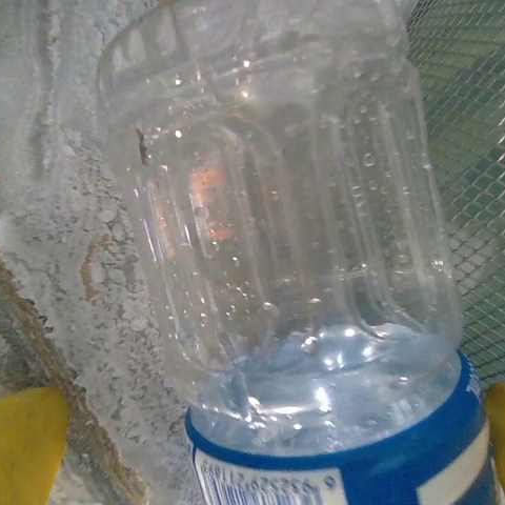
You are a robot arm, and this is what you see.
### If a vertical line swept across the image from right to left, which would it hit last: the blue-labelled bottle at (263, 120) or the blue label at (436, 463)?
the blue-labelled bottle

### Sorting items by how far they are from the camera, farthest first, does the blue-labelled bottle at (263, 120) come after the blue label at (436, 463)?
no

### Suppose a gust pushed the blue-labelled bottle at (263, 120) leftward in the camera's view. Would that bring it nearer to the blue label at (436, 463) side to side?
no

